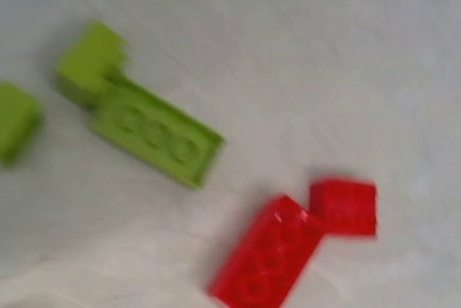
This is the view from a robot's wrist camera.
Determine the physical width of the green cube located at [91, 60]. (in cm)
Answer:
roughly 2.7 centimetres
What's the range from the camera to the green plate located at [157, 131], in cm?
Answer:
The depth is 24.2 centimetres.
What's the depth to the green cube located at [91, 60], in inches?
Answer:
It's roughly 8.5 inches from the lens.
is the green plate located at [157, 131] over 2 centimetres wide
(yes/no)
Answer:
Yes
